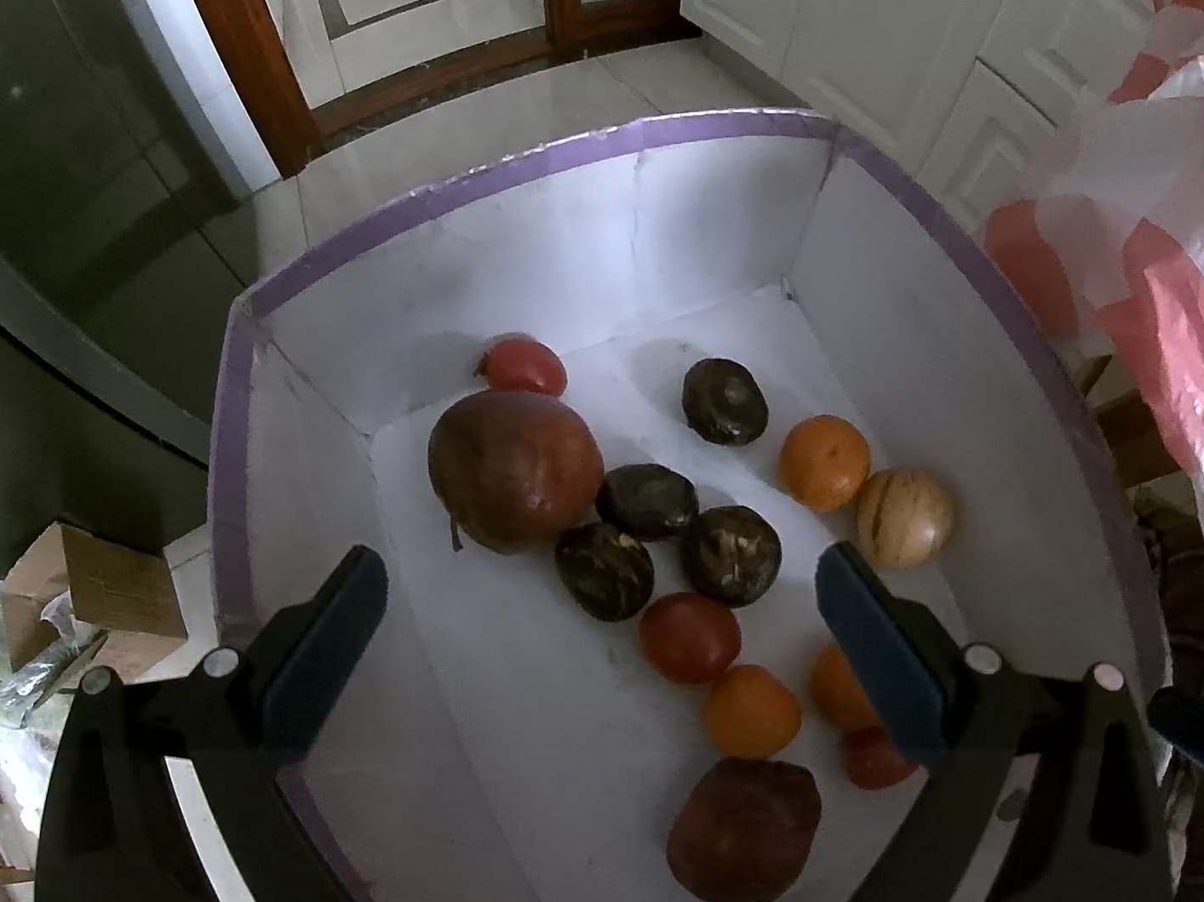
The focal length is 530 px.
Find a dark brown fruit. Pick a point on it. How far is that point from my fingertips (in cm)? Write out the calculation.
Where the fingertips would meet: at (603, 540), depth ≈ 13.1 cm
Dark brown fruit: at (731, 549), depth ≈ 19.9 cm
Ahead = object depth - fingertip depth = 19.9 - 13.1 = 6.8 cm
Right of the fingertips ≈ 5.0 cm
Down from the fingertips ≈ 2.3 cm
Total distance = sqrt(ahead^2 + right^2 + down^2) = sqrt(6.8^2 + 5.0^2 + 2.3^2) = 8.7 cm
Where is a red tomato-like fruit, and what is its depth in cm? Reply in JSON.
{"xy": [688, 633], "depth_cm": 18.4}
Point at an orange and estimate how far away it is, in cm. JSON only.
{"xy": [749, 717], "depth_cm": 16.5}
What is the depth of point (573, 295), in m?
0.230
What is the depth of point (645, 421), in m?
0.246
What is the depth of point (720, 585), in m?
0.197
